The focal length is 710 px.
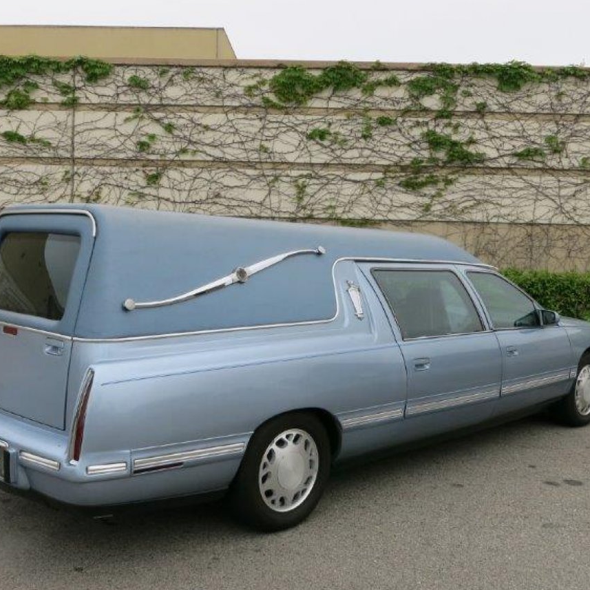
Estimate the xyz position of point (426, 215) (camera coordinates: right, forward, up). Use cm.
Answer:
(204, 1106, 123)

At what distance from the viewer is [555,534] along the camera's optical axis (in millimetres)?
3677

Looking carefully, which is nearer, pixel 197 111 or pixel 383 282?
pixel 383 282

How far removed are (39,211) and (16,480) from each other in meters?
1.32

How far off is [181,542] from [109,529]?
428mm

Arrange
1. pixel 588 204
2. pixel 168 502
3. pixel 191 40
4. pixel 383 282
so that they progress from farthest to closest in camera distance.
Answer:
pixel 191 40 > pixel 588 204 > pixel 383 282 > pixel 168 502

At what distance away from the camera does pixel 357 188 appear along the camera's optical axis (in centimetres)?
1110

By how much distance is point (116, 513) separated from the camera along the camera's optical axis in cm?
310

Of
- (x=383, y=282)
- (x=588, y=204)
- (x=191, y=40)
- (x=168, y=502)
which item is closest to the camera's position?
(x=168, y=502)

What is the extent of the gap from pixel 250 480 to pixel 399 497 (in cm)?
117

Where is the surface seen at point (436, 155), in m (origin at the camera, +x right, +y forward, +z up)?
(2.18, 11.01, 2.16)

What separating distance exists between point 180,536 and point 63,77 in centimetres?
939

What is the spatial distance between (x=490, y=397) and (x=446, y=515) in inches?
43.5

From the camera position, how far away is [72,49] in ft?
70.5

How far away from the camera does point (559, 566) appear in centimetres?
331

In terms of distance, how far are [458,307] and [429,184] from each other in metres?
6.57

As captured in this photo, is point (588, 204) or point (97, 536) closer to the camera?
point (97, 536)

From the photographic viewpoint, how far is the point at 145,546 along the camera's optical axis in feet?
11.5

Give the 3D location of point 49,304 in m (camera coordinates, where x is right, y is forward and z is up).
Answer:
(-1.15, 3.36, -0.05)

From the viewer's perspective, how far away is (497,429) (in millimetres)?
5796

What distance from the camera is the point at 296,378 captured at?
3550 millimetres

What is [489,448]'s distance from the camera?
5.24m

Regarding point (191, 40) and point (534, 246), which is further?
point (191, 40)
